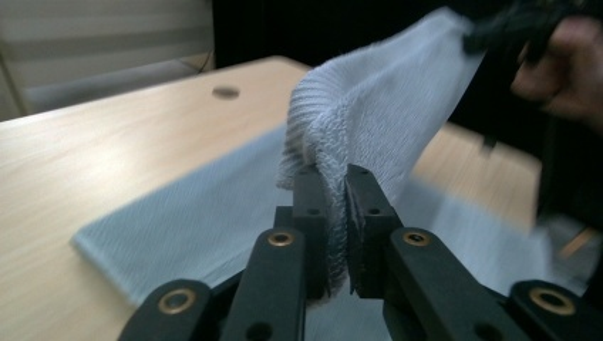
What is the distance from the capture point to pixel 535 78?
0.333 m

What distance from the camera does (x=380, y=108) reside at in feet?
0.567

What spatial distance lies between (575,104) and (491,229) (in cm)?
16.4

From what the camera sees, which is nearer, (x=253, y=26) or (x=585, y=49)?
(x=585, y=49)

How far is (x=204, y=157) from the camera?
1.309 feet

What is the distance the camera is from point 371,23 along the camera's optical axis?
1.122m

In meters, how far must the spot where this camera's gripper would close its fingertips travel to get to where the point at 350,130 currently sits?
0.036

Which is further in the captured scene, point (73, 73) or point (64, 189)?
point (73, 73)

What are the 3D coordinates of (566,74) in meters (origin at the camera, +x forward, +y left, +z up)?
(0.322, -0.281, 0.101)

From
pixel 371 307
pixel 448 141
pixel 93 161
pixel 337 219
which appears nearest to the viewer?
pixel 337 219

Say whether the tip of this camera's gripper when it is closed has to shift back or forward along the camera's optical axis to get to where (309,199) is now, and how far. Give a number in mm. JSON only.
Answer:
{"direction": "back", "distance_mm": 26}

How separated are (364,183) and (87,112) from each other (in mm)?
471

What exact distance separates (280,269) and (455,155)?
0.532 meters

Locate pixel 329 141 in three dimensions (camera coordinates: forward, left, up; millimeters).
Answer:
(114, -11, 11)

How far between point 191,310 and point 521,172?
1.974 ft

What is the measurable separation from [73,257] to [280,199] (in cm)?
20.1

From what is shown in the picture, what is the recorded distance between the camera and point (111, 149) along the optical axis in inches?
14.87

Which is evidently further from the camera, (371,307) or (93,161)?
(93,161)

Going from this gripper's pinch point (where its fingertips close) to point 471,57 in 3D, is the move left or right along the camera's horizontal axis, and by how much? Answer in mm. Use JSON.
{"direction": "right", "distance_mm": 157}

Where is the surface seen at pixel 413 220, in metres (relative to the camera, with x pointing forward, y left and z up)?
(0.370, -0.136, -0.061)

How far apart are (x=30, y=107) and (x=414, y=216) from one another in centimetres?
156.3

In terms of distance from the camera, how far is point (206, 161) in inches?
15.46

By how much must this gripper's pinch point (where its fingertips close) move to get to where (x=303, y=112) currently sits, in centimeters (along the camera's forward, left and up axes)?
(1.3, 0.9, 3.0)

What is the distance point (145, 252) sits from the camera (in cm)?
27.4

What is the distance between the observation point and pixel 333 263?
0.296ft

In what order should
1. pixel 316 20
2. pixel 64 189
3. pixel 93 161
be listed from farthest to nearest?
pixel 316 20 → pixel 93 161 → pixel 64 189

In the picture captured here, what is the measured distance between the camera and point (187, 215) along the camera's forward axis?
1.032 feet
